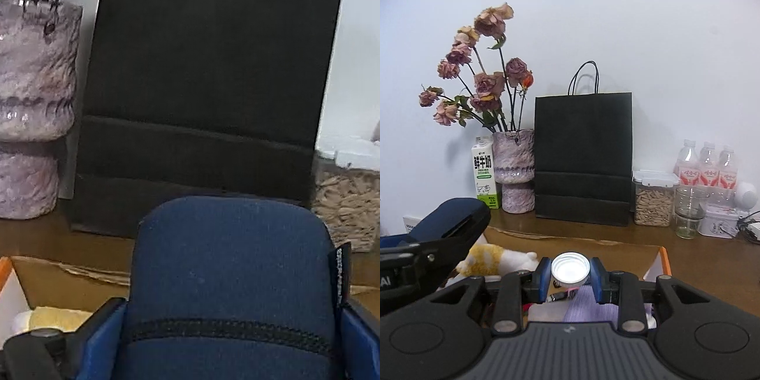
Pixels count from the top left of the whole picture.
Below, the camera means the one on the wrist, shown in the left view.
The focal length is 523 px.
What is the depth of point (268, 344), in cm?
12.3
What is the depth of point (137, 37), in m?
0.525
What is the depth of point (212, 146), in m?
0.562
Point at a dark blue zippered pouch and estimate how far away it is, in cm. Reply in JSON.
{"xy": [230, 304], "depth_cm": 13.1}
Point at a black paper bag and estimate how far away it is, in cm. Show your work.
Position in the image: (209, 87)
Edges: (86, 77), (320, 115)
Size in the image = √((320 − 86)² + (115 − 77)²) = 237 px
Physical size ≈ 25.5 cm
Depth = focal length × physical size / size in the image = 523 × 25.5 / 237 = 56.3 cm
